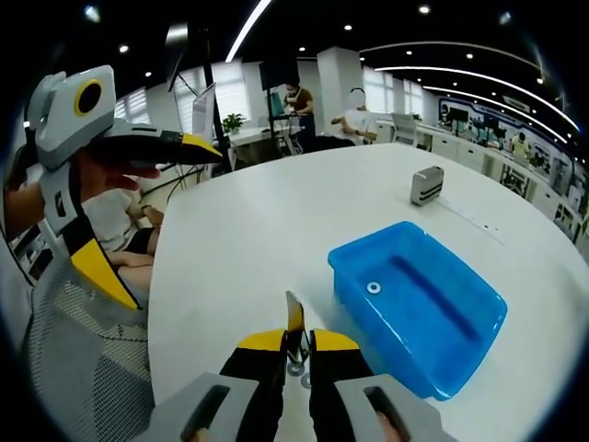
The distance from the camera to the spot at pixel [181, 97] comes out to 2.86 m.
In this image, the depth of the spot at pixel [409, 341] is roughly 0.14 m.
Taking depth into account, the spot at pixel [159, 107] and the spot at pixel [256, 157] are 2.94 m apart.
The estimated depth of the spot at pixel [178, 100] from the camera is 2.87 m.
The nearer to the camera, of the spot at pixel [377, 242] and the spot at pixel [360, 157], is the spot at pixel [377, 242].
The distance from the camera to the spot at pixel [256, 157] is 2.63 m.
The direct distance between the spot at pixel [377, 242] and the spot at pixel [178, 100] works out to 4.76 m.
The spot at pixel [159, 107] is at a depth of 2.76 m.
